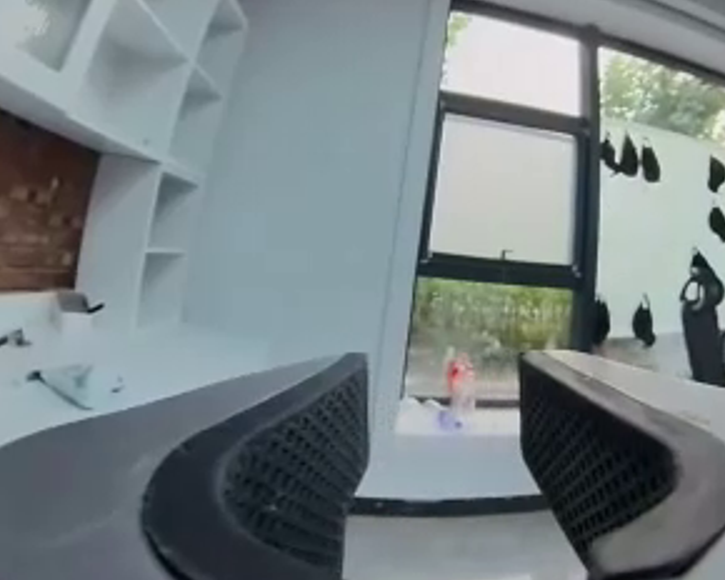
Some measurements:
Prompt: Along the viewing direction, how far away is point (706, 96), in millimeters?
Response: 1666

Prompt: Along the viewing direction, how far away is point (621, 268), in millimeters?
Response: 1784

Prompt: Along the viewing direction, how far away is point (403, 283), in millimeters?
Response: 1517

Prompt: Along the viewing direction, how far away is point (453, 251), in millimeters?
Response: 1777

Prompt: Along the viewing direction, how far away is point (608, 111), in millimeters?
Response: 1696

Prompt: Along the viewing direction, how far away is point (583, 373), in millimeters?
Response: 92

